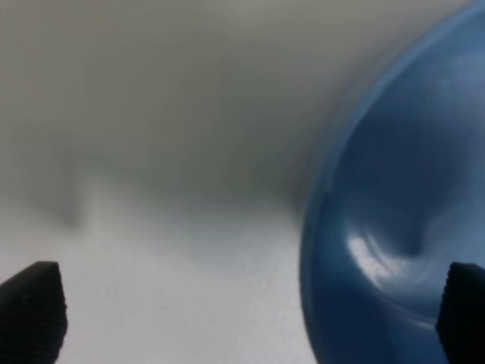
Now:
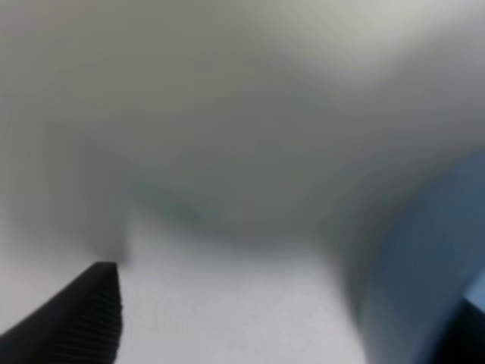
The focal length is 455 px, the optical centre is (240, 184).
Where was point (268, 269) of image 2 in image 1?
[222, 203]
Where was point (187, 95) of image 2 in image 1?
[119, 42]
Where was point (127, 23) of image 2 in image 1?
out of view
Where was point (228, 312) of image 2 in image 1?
[190, 249]
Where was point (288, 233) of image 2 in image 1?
[235, 165]
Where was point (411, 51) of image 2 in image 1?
out of view
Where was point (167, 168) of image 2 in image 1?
[111, 116]
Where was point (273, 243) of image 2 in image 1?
[223, 176]
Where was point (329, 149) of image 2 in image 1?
[262, 77]
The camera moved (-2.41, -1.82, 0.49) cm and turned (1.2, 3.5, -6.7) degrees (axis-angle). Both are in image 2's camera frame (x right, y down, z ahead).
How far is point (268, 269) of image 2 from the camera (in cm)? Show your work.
Same point in image 1: (222, 203)
Lens distortion: small
With the camera's turn undone = (222, 203) rotated by (-1.2, -3.5, 6.7) degrees = (191, 209)
Shift in x = 191 - 268 = -77 px
Pixels from centre = 191 - 240 = -49 px
Depth = (focal length * move right - pixels from centre * move ahead) / shift = (455 * (-2.41) - (-49) * 0.49) / (-77) = (-1096.55 - (-24.01)) / (-77) = -1072.54 / (-77) = 13.9 cm
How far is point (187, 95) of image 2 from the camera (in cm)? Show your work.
Same point in image 1: (119, 42)
Lens distortion: small
With the camera's turn undone = (119, 42) rotated by (-1.2, -3.5, 6.7) degrees = (107, 35)
Shift in x = 107 - 187 = -80 px
Pixels from centre = 107 - 240 = -133 px
Depth = (focal length * move right - pixels from centre * move ahead) / shift = (455 * (-2.41) - (-133) * 0.49) / (-80) = (-1096.55 - (-65.17)) / (-80) = -1031.38 / (-80) = 12.9 cm
